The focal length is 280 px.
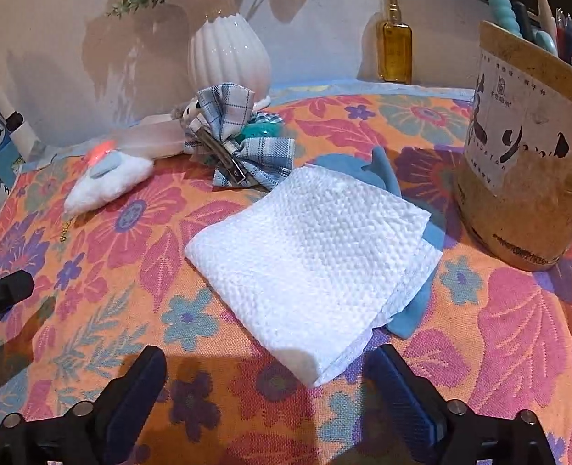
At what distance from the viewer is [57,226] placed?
0.747 ft

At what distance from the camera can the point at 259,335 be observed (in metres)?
0.119

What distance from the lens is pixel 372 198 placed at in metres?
0.136

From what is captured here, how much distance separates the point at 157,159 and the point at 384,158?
0.190 meters

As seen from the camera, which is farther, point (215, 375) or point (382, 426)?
point (215, 375)

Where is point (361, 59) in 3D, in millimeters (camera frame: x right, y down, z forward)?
(112, -257, 351)

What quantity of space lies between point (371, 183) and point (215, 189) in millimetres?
113

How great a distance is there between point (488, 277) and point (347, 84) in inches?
12.10

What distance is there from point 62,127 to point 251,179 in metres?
0.473

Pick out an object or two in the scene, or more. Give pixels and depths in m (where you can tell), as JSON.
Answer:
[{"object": "plaid bow clip", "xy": [238, 148], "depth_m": 0.191}, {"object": "folded white towel", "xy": [314, 263], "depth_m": 0.132}, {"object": "brown paper pen holder", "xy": [539, 166]}, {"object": "blue cloth", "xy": [383, 175], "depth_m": 0.169}]

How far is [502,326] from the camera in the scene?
0.107 meters

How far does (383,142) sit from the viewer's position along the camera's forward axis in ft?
0.729

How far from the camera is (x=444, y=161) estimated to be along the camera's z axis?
196mm

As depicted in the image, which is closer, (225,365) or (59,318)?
(225,365)

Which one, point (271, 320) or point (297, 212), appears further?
point (297, 212)

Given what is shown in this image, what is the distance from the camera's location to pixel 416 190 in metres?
0.178

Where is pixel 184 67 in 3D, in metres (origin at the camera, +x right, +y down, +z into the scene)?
(-0.145, -0.254, 0.356)

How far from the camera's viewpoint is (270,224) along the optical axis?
0.157 meters
